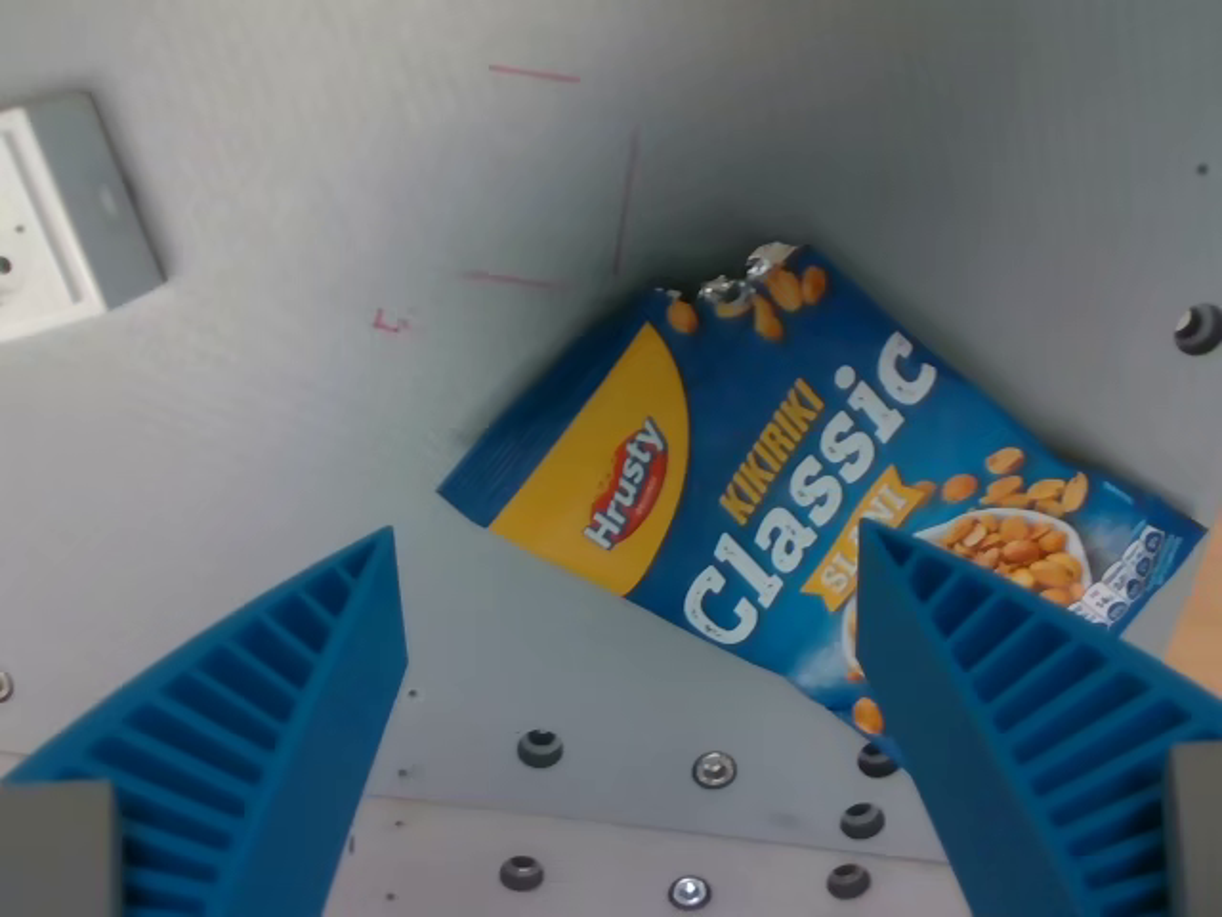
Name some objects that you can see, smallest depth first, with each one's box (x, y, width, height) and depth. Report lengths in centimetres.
- white power socket: [0, 94, 162, 248]; 34.2 cm
- blue peanut snack bag: [441, 245, 762, 502]; 38.0 cm

